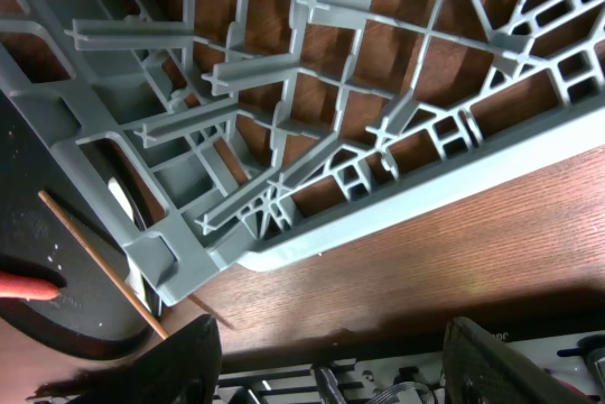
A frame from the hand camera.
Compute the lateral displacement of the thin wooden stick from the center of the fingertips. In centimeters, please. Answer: Left 30.0 centimeters.
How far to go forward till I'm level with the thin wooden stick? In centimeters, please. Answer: 26.6 centimeters.
